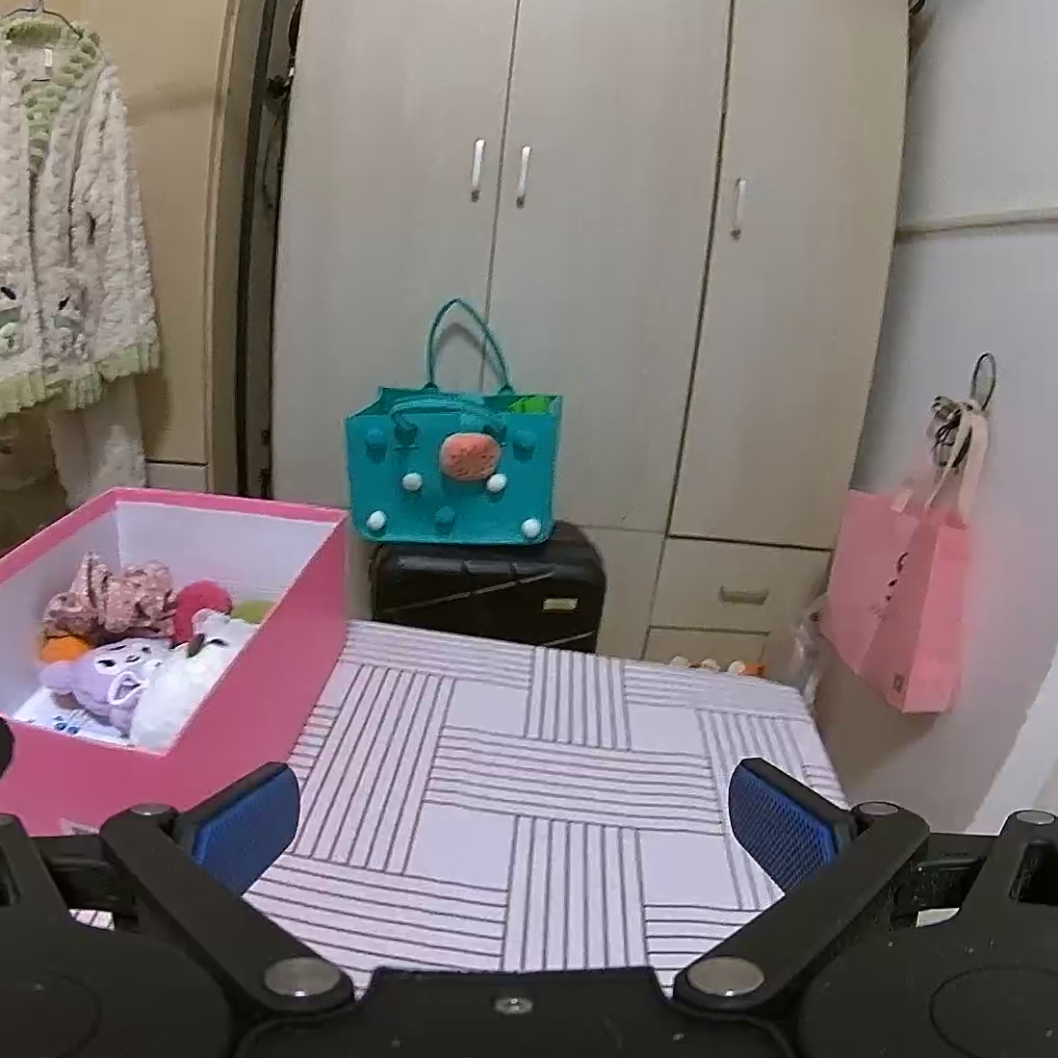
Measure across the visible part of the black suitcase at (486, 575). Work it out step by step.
Actual size ~ 35.9 cm
Edges: (370, 559), (606, 592)
Size in the image = sqrt((606 - 370)**2 + (592 - 559)**2) = 238 px
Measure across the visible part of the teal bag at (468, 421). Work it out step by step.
Actual size ~ 29.8 cm
Edges: (348, 417), (558, 424)
Size in the image = sqrt((558 - 348)**2 + (424 - 417)**2) = 210 px
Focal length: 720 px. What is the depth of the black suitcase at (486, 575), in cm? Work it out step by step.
Depth = focal length * actual size / size in the image = 720 * 35.9 / 238 = 108.6 cm
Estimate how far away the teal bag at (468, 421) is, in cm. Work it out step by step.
Depth = focal length * actual size / size in the image = 720 * 29.8 / 210 = 102.2 cm
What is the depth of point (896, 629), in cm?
91.5
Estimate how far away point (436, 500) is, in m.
1.038
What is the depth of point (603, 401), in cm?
116.9
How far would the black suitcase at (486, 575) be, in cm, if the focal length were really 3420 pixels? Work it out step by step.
Depth = focal length * actual size / size in the image = 3420 * 35.9 / 238 = 515.9 cm
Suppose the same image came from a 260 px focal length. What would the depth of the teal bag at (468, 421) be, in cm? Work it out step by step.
Depth = focal length * actual size / size in the image = 260 * 29.8 / 210 = 36.9 cm
